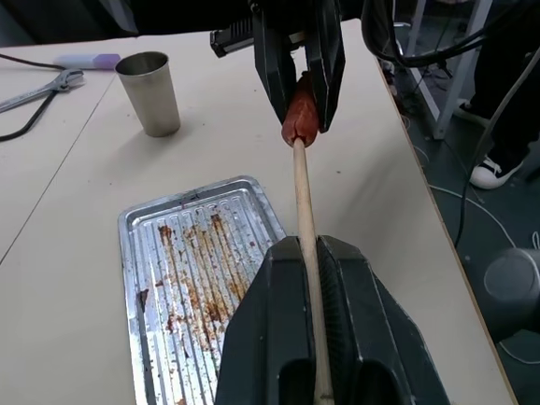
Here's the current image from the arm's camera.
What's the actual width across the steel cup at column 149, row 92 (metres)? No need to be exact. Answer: ~0.05 metres
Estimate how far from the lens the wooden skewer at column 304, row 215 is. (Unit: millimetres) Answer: ~102 millimetres
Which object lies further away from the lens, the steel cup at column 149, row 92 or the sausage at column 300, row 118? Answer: the steel cup
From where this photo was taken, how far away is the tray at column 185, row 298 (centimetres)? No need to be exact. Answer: ~29 centimetres
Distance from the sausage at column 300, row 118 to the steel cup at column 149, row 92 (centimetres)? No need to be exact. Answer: ~31 centimetres
